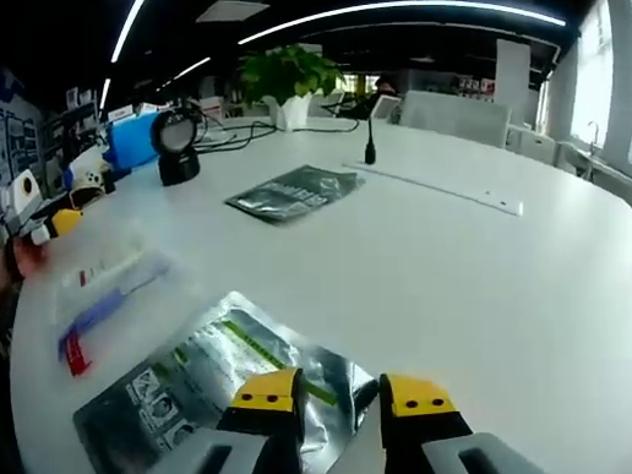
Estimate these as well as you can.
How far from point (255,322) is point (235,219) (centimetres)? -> 15.0
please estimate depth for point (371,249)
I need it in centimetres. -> 21.6
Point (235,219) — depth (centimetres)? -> 27.7
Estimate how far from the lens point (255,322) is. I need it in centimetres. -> 15.5
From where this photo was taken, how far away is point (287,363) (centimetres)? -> 12.9
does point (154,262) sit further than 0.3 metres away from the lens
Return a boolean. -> false
